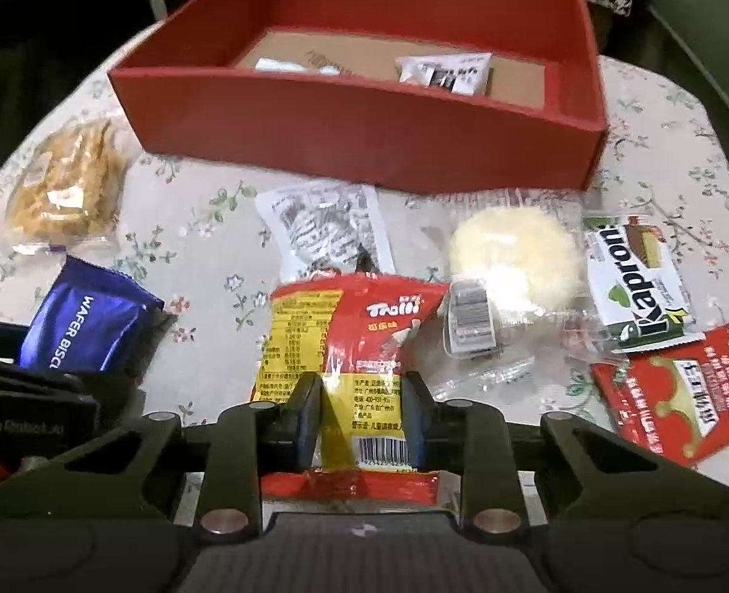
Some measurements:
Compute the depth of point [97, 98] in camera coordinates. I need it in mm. 334 millimeters
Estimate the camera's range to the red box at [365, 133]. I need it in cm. 22 centimeters
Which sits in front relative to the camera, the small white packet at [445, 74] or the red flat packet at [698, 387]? the red flat packet
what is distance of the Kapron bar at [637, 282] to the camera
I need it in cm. 19 centimeters
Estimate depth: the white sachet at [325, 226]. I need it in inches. 9 inches
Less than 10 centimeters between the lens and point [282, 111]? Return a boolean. false
